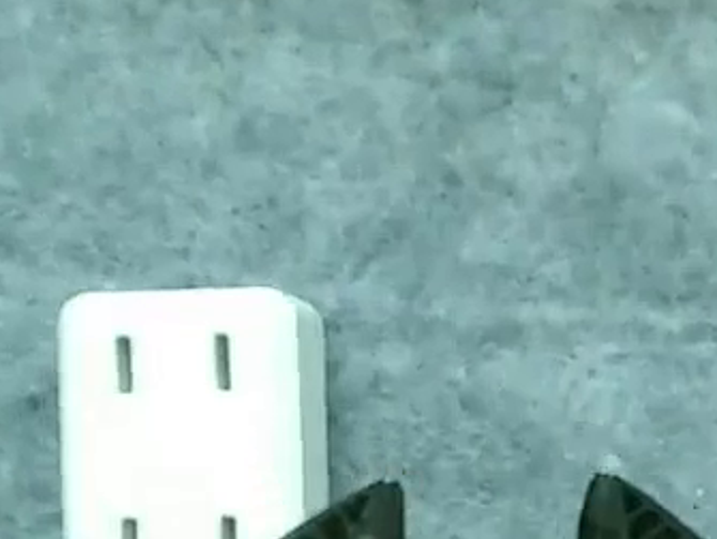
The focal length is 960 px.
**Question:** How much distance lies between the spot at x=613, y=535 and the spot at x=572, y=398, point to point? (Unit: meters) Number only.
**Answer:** 0.029

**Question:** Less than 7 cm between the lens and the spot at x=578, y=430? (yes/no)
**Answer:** No.

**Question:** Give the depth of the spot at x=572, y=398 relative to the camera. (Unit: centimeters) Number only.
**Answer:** 13.4

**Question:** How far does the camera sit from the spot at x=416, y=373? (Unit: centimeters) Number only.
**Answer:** 13.7

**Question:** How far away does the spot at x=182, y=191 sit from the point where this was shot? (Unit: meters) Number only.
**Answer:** 0.143

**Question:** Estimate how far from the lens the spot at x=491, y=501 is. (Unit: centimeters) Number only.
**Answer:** 13.4

